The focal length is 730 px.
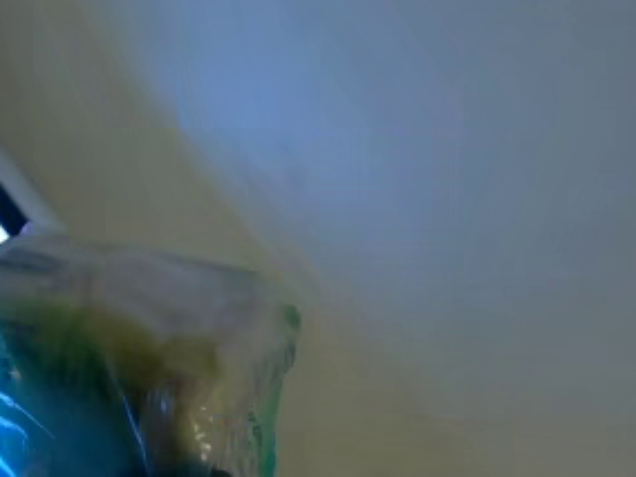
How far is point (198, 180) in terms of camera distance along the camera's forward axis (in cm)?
20.2

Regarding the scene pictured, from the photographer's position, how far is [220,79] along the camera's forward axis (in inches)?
7.07

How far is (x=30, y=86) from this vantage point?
18.9cm

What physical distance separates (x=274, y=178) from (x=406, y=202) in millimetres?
35

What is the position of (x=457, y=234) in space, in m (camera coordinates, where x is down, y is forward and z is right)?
(-0.001, 0.200, 0.035)

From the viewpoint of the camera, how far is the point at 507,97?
172 mm

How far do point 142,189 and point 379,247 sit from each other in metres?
0.069

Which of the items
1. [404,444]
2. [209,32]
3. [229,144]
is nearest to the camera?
[209,32]

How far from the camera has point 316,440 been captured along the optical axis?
27.5 cm

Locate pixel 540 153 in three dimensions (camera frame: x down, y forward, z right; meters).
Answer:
(-0.019, 0.180, 0.050)

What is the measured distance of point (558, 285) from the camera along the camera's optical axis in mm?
206

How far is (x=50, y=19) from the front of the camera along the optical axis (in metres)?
0.175

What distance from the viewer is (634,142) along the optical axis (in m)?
0.175

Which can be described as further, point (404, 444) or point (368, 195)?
point (404, 444)

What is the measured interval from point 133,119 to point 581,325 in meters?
0.133

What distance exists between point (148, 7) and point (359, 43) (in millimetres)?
50

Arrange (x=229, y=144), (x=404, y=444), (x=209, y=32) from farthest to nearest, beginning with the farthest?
1. (x=404, y=444)
2. (x=229, y=144)
3. (x=209, y=32)

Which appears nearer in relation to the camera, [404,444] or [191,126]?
[191,126]

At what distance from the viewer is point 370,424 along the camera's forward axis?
0.262m

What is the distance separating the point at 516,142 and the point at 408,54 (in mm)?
33

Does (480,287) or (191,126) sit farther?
(480,287)

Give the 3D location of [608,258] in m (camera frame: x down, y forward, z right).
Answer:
(0.005, 0.197, 0.070)

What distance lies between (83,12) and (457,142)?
9.6 centimetres
